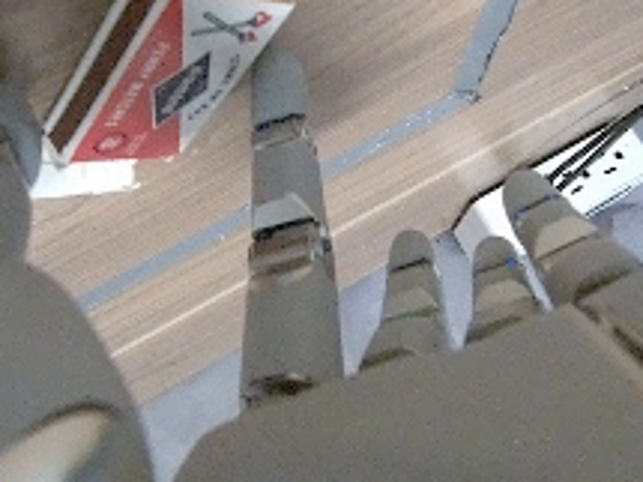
How far from the camera would you say the match box near 165,73 is, in centimetres?
=> 14.4 centimetres
Of the two, the surface at 465,139 and the surface at 70,58, which one is farther back?
=> The surface at 465,139
The match box near 165,73 from the surface at 351,91, distance, in centimetres?
=> 10.2 centimetres
Let me know how far beyond the surface at 73,160 the surface at 521,58 sits along the viewing direction. I need it in centimetres.
=> 14.3 centimetres
How far off is the surface at 521,58 from the surface at 73,160, in centimetres?
=> 21.4 centimetres
I want to know how far the surface at 351,91 is from the camera. I need it in centimetres.
=> 23.4 centimetres
